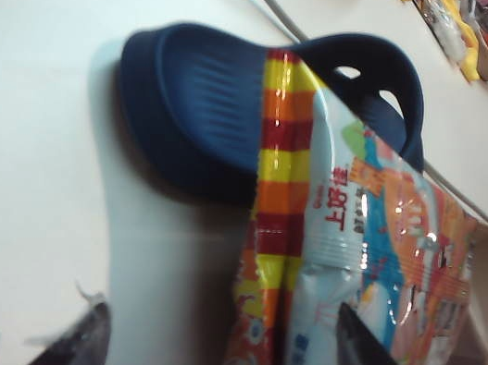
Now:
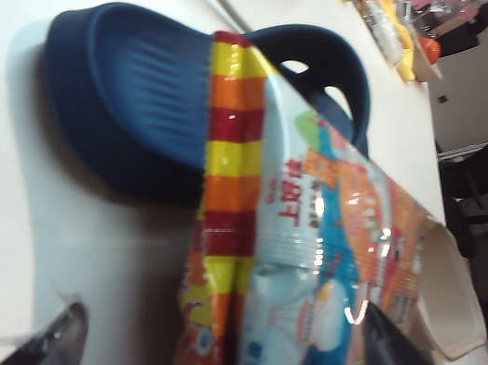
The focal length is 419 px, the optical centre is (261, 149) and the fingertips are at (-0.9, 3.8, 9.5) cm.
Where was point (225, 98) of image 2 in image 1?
[276, 110]
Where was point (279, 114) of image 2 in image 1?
[326, 125]
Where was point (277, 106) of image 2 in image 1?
[324, 118]
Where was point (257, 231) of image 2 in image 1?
[305, 233]
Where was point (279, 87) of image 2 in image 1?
[326, 100]
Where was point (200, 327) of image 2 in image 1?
[252, 318]
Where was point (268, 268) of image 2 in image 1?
[315, 268]
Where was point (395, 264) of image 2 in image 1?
[441, 271]
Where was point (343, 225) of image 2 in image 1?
[387, 232]
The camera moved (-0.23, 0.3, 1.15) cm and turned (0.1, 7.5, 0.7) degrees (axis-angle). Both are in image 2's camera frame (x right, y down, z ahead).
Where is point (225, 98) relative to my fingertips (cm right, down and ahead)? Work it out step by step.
Match in image 1: (276, 110)
Lens distortion: small
With the camera's turn undone = (276, 110) rotated by (-0.1, -7.5, -0.7) degrees = (221, 111)
Parallax in y = 111 - 98 = 13 px
Pixels from centre = 111 - 149 = -38 px
Depth = (focal length * move down - pixels from centre * move ahead) / parallax = (419 * 0.3 - (-38) * 1.15) / 13 = (125.7 - (-43.7)) / 13 = 169.4 / 13 = 13.0 cm
Right of the camera = (x - centre x) * depth / focal length = (225 - 261) * 13.0 / 419 = -1.1 cm
Down from the camera = (y - centre y) * depth / focal length = (98 - 149) * 13.0 / 419 = -1.6 cm
Offset = (right, down, depth) - fingertips = (-1.1, -1.6, 13.0) - (-0.9, 3.8, 9.5) = (-0.2, -5.4, 3.5) cm
Between the fingers? no
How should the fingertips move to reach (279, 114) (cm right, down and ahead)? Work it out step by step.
Match in image 1: (326, 125)
Lens distortion: small
With the camera's turn undone = (326, 125) rotated by (-0.1, -7.5, -0.7) degrees = (270, 126)
Parallax in y = 126 - 114 = 12 px
Pixels from centre = 126 - 149 = -23 px
Depth = (focal length * move down - pixels from centre * move ahead) / parallax = (419 * 0.3 - (-23) * 1.15) / 12 = (125.7 - (-26.45)) / 12 = 152.15 / 12 = 12.7 cm
Right of the camera = (x - centre x) * depth / focal length = (279 - 261) * 12.7 / 419 = 0.5 cm
Down from the camera = (y - centre y) * depth / focal length = (114 - 149) * 12.7 / 419 = -1.1 cm
Offset = (right, down, depth) - fingertips = (0.5, -1.1, 12.7) - (-0.9, 3.8, 9.5) = (1.4, -4.9, 3.2) cm
Between the fingers? no
